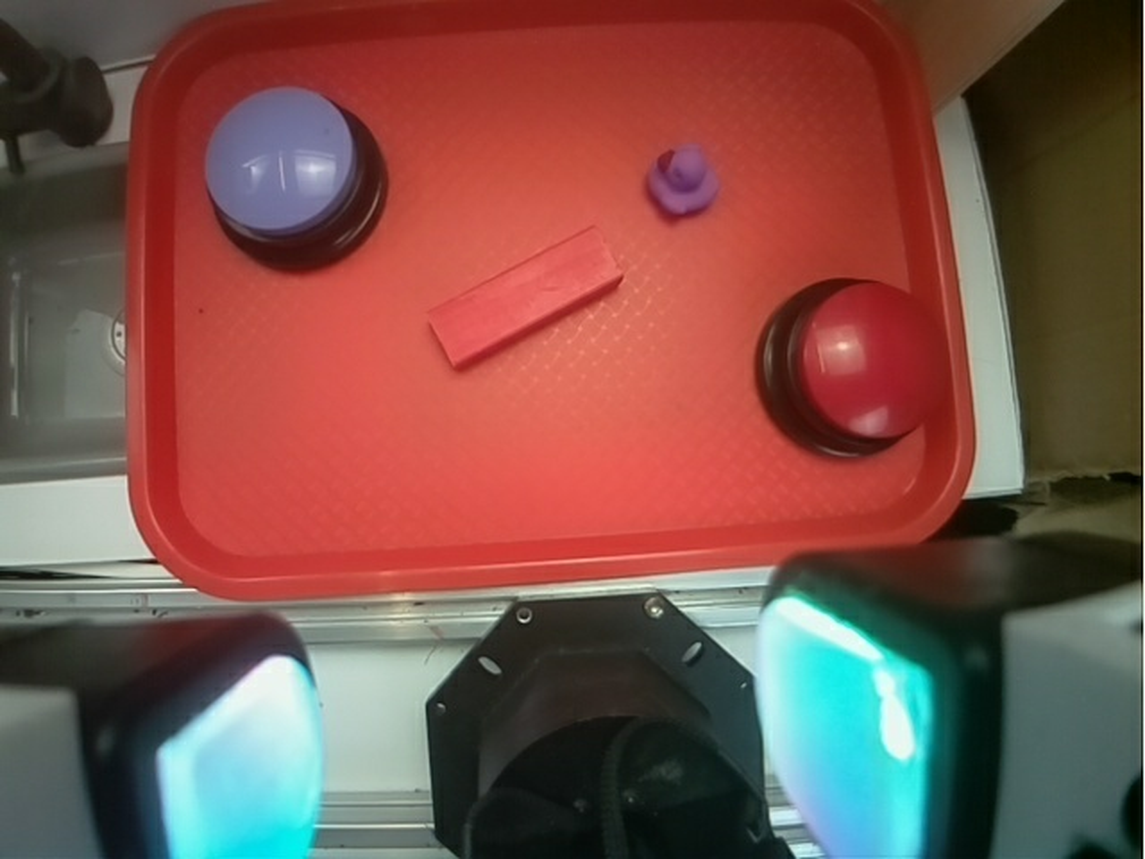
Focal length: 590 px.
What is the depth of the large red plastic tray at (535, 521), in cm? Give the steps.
True size: about 40.2 cm
Edges: (130, 305), (954, 273)
Size in pixels = sqrt((954 - 130)^2 + (305 - 273)^2) = 825 px
Distance = focal length * true size / size in pixels = 590 * 40.2 / 825 = 28.7 cm
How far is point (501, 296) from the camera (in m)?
0.28
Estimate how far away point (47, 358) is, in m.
0.29
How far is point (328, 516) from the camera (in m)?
0.28
